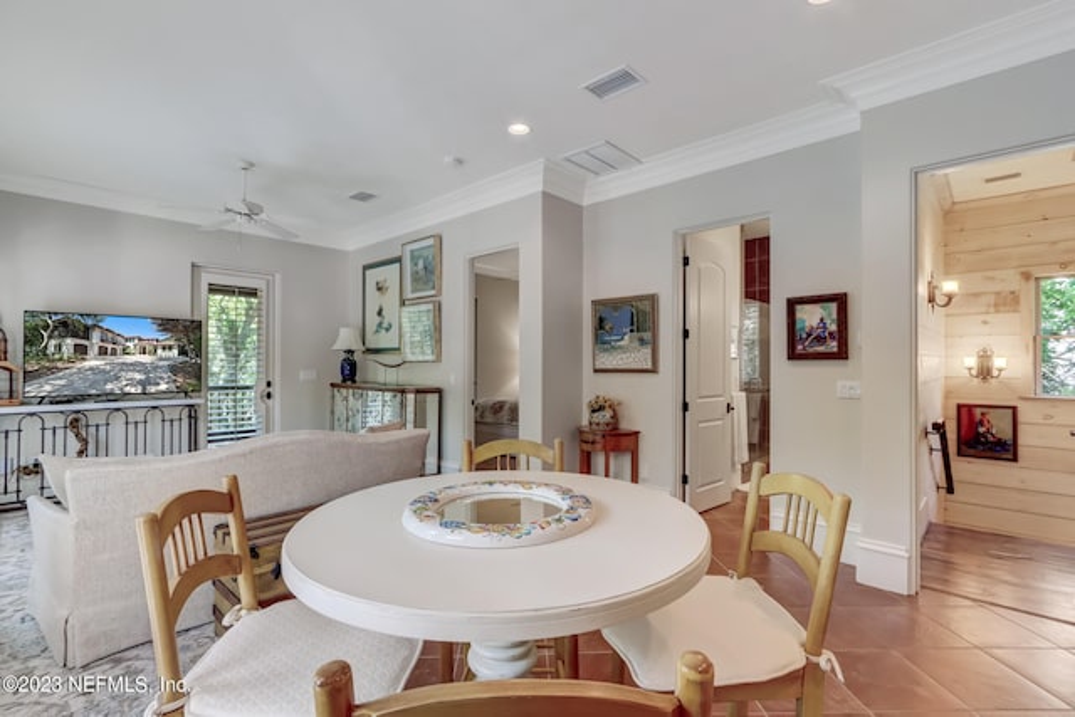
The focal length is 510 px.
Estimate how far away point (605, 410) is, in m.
4.320
